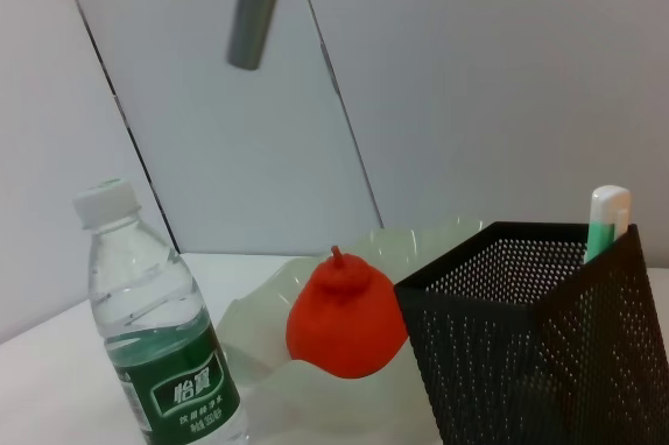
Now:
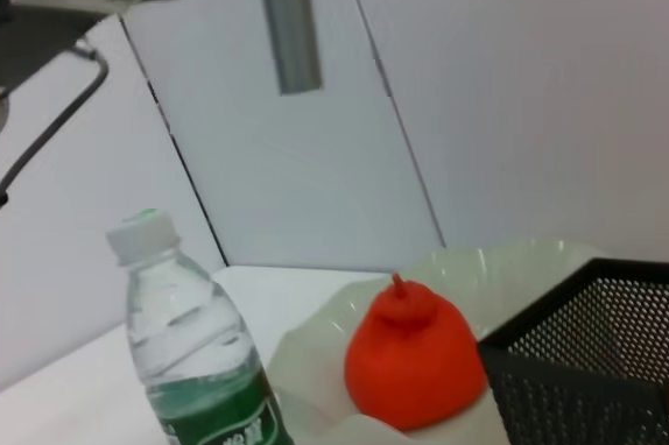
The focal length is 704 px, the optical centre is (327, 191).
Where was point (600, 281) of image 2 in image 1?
[501, 241]
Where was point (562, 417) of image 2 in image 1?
[459, 342]
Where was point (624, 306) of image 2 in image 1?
[519, 262]
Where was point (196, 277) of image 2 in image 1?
[154, 243]
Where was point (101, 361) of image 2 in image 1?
[54, 340]
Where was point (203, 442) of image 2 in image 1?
[156, 387]
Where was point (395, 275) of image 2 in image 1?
[335, 248]
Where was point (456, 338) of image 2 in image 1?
[386, 303]
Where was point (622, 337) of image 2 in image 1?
[518, 288]
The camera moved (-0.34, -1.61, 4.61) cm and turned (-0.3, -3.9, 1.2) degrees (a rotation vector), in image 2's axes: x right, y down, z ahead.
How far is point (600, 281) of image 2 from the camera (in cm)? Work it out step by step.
Match in image 1: (501, 241)
Lens distortion: small
With the camera's turn undone = (501, 241) rotated by (0.3, 3.9, -1.2) degrees = (554, 234)
Disparity in y = 234 - 281 = -47 px
Pixels from centre = 234 - 191 = 43 px
Depth = (focal length * move down - pixels from centre * move ahead) / disparity = (704 * (-1.61) - 43 * 4.61) / (-47) = (-1133.44 - 198.23) / (-47) = -1331.67 / (-47) = 28.3 cm
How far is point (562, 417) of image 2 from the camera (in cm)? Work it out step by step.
Match in image 1: (459, 342)
Lens distortion: small
With the camera's turn undone = (459, 342) rotated by (0.3, 3.9, -1.2) degrees = (512, 337)
Disparity in y = 337 - 417 = -80 px
Pixels from centre = 337 - 191 = 146 px
Depth = (focal length * move down - pixels from centre * move ahead) / disparity = (704 * (-1.61) - 146 * 4.61) / (-80) = (-1133.44 - 673.06) / (-80) = -1806.5 / (-80) = 22.6 cm
